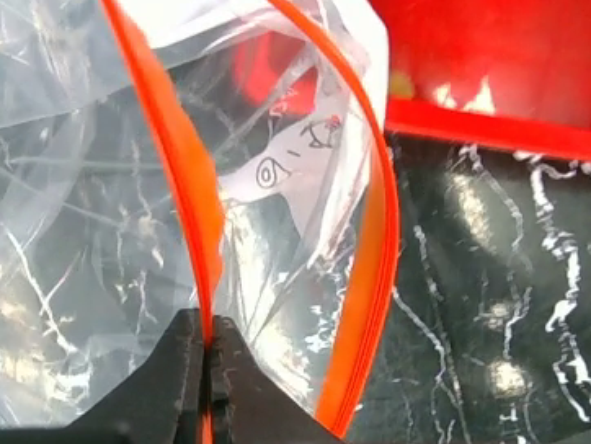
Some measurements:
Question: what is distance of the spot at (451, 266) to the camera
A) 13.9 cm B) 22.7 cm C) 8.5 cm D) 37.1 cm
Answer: D)

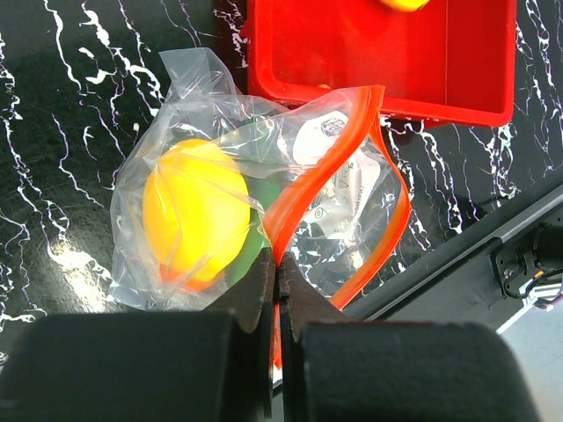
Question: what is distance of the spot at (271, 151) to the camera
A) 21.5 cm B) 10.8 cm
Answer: A)

